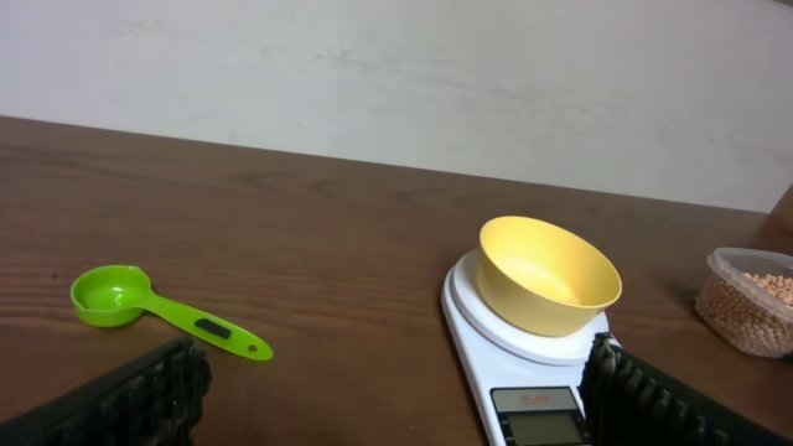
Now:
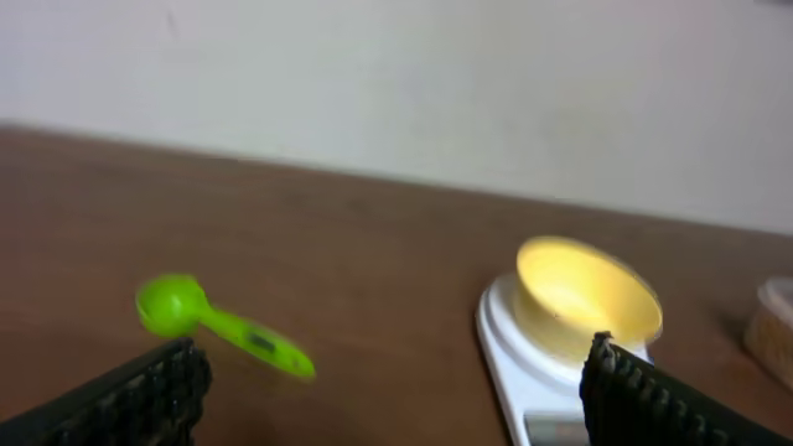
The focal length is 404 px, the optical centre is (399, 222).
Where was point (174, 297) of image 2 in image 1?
[115, 287]
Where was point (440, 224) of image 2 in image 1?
[403, 204]
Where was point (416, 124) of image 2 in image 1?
[376, 103]
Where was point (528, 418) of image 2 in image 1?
[495, 391]
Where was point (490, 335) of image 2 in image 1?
[455, 311]
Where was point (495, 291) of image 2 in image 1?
[458, 268]
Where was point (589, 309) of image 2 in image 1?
[551, 281]
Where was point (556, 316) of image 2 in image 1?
[521, 290]
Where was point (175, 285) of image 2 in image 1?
[117, 274]
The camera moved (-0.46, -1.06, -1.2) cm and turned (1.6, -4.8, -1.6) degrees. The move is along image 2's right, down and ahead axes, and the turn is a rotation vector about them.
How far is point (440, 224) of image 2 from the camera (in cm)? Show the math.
In image 1: (403, 204)
Lens distortion: small
Without the rotation = (403, 204) rotated by (-1.6, 4.8, 1.6) degrees = (437, 216)
Disparity in y = 216 - 224 = -8 px, too small to triangulate
Depth: about 54.4 cm
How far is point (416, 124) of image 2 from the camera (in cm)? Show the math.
In image 1: (376, 103)
Lens distortion: small
Without the rotation = (376, 103) rotated by (-1.6, 4.8, 1.6) degrees = (413, 115)
Disparity in y = 115 - 124 = -9 px, too small to triangulate
Depth: about 59.9 cm
